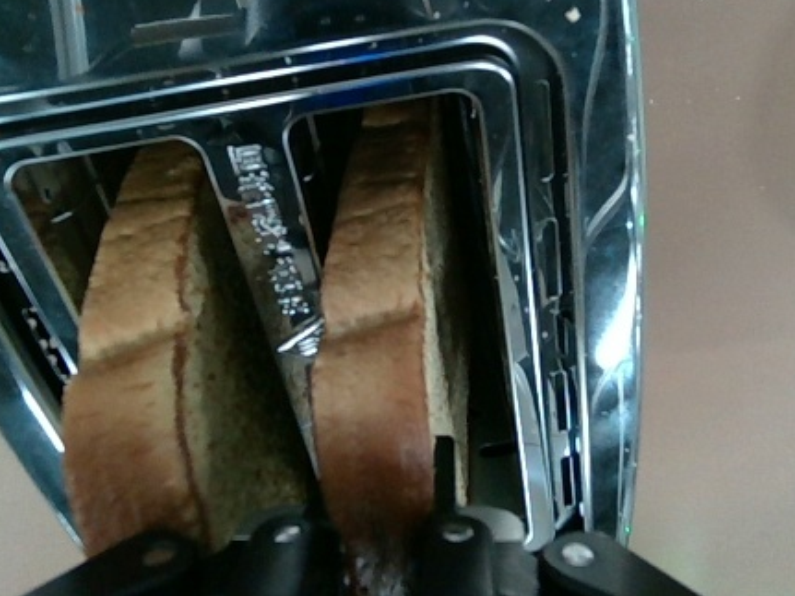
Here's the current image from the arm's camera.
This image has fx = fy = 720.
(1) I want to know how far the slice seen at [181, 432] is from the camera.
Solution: 12.1 centimeters
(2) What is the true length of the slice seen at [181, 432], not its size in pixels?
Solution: 6.5 centimeters
